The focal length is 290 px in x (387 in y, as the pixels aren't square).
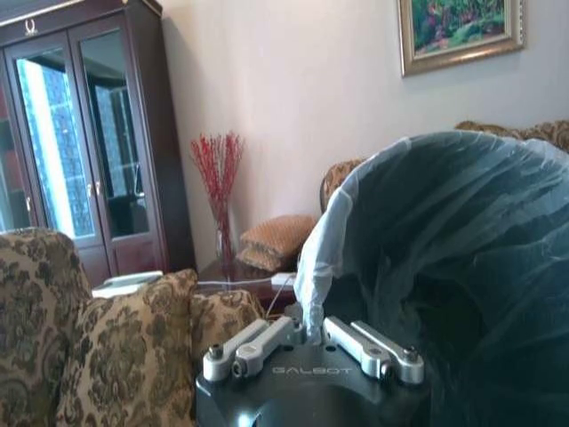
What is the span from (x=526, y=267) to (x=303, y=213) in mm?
2063

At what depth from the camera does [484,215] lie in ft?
0.701

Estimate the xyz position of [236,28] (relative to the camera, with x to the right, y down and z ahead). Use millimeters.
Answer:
(-402, -1080, 2208)

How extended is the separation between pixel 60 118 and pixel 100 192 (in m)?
0.498

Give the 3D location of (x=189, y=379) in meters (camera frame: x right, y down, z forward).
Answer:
(-0.289, 0.356, 0.834)

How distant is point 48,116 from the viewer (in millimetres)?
2070

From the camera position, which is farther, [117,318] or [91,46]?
[91,46]

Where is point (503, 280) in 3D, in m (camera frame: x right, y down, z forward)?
(0.165, 0.037, 0.220)

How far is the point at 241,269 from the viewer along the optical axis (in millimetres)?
1953

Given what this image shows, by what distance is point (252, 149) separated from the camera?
2.283 m

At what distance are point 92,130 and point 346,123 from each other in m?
1.815

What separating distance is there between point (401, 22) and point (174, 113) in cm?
178.8

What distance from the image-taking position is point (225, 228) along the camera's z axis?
85.65 inches

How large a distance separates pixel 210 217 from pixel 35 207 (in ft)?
4.157

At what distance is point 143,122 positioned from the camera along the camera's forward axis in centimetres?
193.6

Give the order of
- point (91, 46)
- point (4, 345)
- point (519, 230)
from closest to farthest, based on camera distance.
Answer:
point (519, 230) → point (4, 345) → point (91, 46)

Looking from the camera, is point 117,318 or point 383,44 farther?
point 383,44

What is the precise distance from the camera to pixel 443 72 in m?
2.058

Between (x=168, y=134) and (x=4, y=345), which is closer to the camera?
(x=4, y=345)

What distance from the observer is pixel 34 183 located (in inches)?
83.03

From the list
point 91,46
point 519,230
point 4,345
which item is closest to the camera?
point 519,230

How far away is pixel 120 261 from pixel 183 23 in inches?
57.19

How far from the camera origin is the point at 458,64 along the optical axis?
6.690 ft
